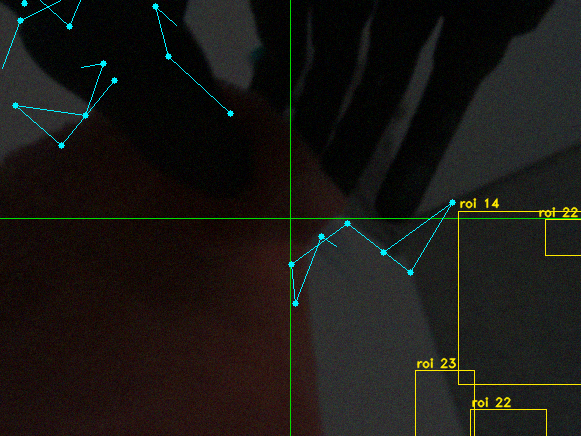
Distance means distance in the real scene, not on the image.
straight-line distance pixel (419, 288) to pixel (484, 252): 15.1 centimetres
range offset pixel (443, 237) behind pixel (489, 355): 19.3 centimetres
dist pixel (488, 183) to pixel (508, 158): 6.9 centimetres
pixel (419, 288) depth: 77.8 centimetres
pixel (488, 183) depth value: 81.6 centimetres
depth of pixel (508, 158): 77.8 centimetres
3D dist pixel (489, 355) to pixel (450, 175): 37.9 centimetres
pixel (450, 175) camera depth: 80.0 centimetres
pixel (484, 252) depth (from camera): 73.8 centimetres
